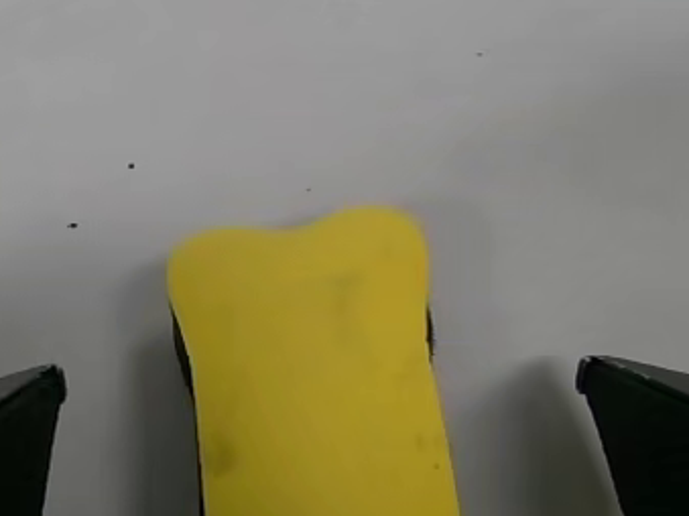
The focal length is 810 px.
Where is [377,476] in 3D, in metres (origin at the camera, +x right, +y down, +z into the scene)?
(0.004, 0.024, 0.088)

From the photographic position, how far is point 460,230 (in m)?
0.126

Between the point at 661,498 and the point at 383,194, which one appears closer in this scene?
the point at 661,498

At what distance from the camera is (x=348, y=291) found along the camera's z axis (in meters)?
0.100

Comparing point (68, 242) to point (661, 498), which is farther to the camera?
point (68, 242)

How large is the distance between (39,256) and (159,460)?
40mm

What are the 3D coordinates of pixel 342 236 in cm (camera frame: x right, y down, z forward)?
(0.0, -0.3, 10.3)

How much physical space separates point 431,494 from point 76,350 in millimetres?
58

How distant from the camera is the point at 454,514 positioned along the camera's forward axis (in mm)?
85

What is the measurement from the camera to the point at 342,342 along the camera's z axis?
96 millimetres

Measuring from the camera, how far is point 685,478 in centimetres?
8.4

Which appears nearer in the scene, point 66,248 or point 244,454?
point 244,454

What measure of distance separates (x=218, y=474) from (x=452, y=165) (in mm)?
67

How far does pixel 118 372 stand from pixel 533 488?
5.9 centimetres

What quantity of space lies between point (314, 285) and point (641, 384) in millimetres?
39

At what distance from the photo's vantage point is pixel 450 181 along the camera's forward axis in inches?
5.13

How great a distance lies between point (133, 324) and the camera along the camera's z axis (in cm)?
11.7

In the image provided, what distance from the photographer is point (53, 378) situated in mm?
98

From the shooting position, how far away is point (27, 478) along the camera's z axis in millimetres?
84

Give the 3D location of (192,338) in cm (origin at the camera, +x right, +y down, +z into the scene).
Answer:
(-1.8, 1.0, 9.6)
